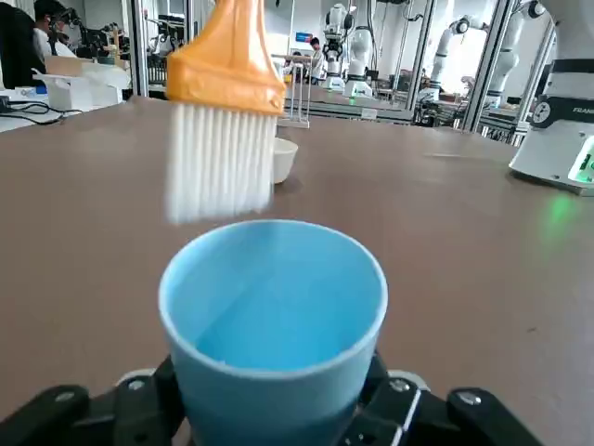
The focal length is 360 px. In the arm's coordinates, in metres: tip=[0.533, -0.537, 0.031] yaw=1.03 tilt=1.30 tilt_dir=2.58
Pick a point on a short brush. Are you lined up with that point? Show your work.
Short brush: at (225, 106)
Going straight down, the gripper lands at: (279, 345)
Offset right in the picture ≈ -0.026 m
Offset up in the picture ≈ 0.008 m
Picture right, in the arm's axes = (cos(yaw), sin(yaw)) = (cos(1.03), sin(1.03)) = (0.515, 0.857)
Picture up, in the arm's axes = (-sin(yaw), cos(yaw)) = (-0.857, 0.515)
Move = offset right × picture right + offset up × picture up = -0.026 × (0.515, 0.857) + 0.008 × (-0.857, 0.515) = (-0.020, -0.018) m
Target = tip + move = (0.533, -0.537) + (-0.020, -0.018) = (0.513, -0.555) m
Length of the move = √((-0.020)² + (-0.018)²) = 0.027 m
Lined up (within 0.02 m)? 0.027 ≥ 0.02, so no
